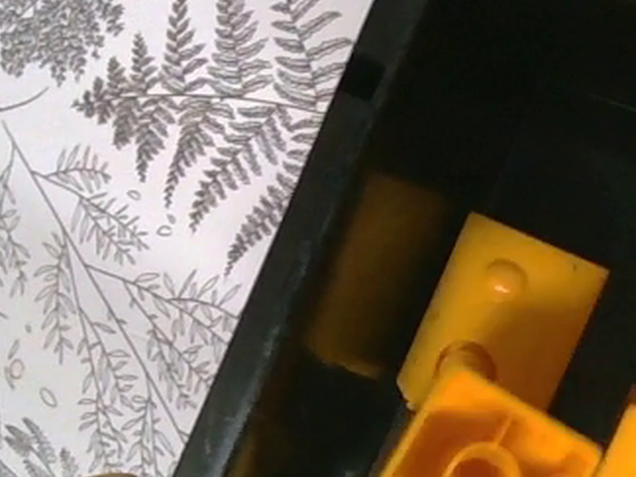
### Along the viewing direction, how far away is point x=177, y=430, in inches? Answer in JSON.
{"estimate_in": 9.1}

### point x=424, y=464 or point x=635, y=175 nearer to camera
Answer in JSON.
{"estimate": "point x=424, y=464"}

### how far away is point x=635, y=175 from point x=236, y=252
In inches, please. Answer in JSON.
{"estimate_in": 4.4}

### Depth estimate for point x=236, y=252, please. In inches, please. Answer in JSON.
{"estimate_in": 8.9}

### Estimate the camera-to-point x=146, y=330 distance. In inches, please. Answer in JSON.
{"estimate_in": 9.4}

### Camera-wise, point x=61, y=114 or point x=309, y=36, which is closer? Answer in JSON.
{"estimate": "point x=309, y=36"}

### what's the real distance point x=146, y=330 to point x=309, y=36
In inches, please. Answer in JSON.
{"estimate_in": 4.0}

